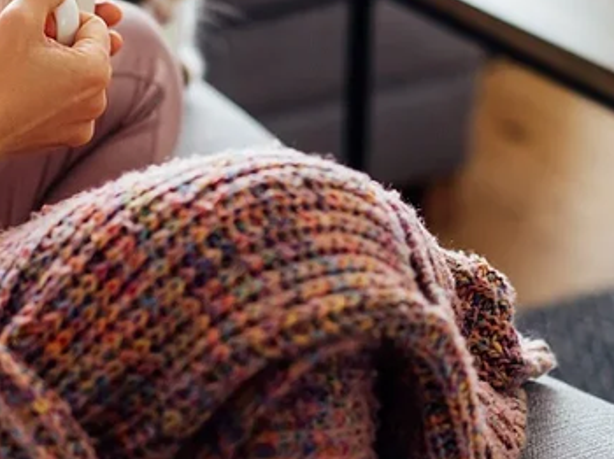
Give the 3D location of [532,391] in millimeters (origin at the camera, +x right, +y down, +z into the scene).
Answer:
(131, 94, 872)

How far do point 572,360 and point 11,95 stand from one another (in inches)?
43.3

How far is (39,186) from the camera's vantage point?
969 mm

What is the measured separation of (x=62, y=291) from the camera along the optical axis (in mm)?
612

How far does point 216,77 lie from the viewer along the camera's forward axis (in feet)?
5.97

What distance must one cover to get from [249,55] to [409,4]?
1.21 ft

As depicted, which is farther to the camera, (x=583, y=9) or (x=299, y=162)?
(x=583, y=9)

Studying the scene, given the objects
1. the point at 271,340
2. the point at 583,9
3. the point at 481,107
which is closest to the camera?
the point at 271,340

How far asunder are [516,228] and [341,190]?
1396 mm

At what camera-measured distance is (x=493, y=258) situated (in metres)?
1.93

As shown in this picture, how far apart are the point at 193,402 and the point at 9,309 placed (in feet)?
0.32

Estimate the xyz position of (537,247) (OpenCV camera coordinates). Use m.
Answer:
(0.31, 0.02, 1.97)

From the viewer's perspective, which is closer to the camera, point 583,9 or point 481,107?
point 583,9

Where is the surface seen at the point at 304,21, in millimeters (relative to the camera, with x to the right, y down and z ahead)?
(-3, -264, 1857)

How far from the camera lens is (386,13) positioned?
6.16 ft

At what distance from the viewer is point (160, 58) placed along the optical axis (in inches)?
41.0

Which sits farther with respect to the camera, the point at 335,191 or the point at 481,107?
the point at 481,107

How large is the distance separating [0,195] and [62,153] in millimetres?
49

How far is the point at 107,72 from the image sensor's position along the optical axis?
0.77 metres

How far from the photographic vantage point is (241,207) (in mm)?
609

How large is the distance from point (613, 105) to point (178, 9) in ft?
1.61

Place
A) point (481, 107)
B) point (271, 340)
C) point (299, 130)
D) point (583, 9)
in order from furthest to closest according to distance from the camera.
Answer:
point (481, 107) → point (299, 130) → point (583, 9) → point (271, 340)

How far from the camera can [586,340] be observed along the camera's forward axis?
5.76 ft
